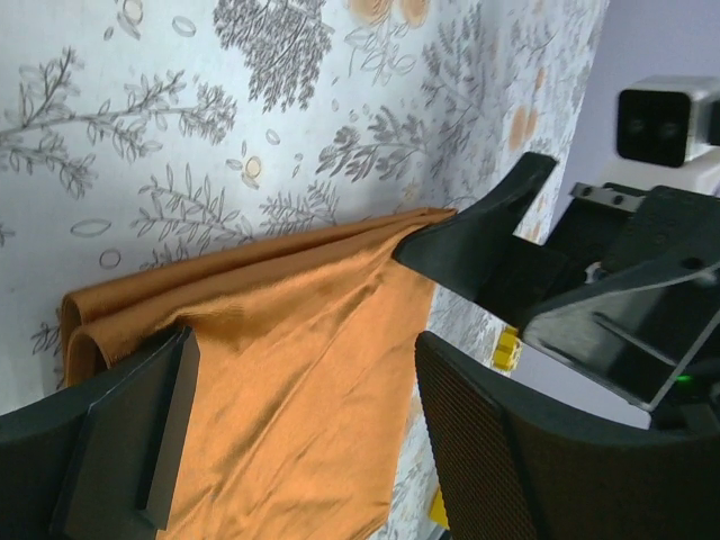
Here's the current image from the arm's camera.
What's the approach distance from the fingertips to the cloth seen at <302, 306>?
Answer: Approximately 44 millimeters
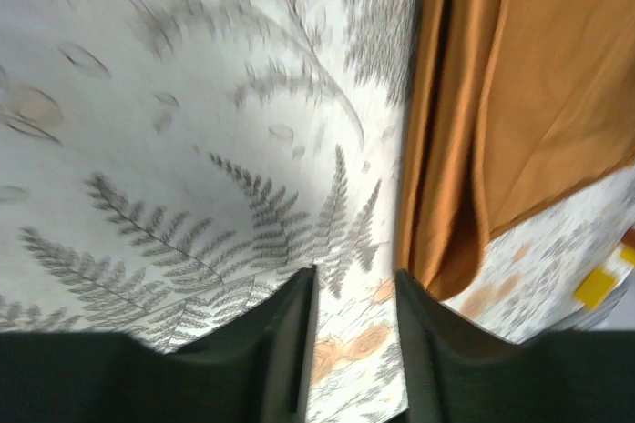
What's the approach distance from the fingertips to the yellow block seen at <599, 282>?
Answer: Approximately 163 millimeters
